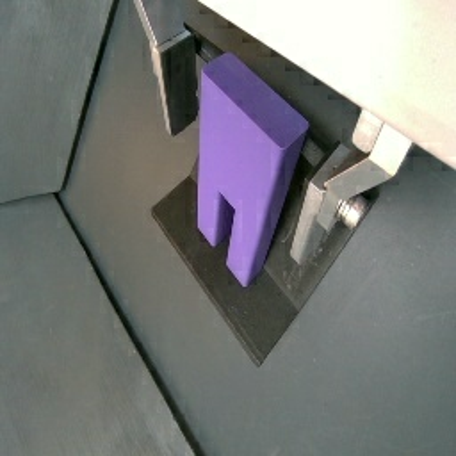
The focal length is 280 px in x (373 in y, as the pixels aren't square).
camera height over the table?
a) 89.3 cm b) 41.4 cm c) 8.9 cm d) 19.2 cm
d)
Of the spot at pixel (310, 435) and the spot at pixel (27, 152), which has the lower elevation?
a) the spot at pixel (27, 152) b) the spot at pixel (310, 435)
b)
